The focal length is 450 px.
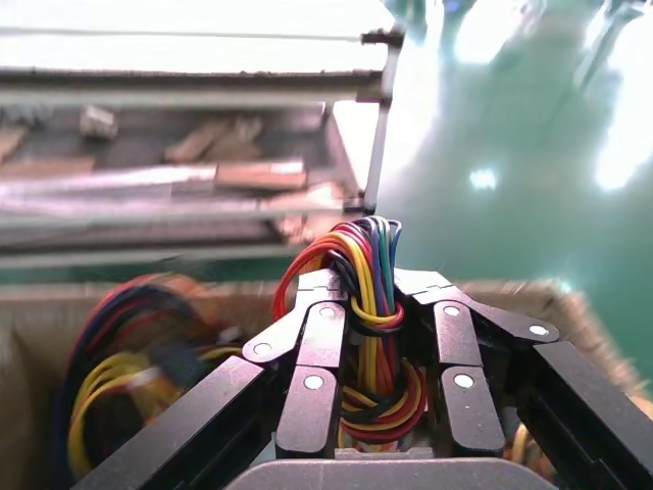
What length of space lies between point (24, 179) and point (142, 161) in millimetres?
296

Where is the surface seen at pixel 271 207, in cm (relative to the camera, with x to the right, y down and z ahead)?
(-13.4, -9.1, 109.2)

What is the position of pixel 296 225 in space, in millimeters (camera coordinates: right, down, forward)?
(-75, -49, 1106)

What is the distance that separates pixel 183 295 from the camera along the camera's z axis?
20.9 centimetres

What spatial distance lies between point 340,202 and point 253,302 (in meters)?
0.957

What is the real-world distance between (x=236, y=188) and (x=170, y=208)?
201mm

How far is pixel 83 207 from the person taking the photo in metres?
1.087

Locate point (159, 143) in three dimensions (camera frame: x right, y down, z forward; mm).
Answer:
(-510, -310, 1358)

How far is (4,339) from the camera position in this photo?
20.7 cm

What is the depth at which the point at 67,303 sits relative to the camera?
21.4 cm

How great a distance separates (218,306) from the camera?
8.64 inches

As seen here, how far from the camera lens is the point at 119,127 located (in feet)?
4.633

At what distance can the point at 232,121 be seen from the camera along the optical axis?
4.843 feet

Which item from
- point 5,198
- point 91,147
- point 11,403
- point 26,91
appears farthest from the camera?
point 91,147

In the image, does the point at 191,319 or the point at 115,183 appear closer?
the point at 191,319

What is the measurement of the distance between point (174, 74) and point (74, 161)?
628 mm

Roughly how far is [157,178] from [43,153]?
0.369 meters

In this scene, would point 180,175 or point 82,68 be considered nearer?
point 82,68

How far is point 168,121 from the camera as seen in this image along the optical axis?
1.458m

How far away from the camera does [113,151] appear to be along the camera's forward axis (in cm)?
130.7

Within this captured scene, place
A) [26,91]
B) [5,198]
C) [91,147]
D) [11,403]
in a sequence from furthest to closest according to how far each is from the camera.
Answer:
[91,147]
[5,198]
[26,91]
[11,403]

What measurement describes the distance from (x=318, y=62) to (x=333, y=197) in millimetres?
399
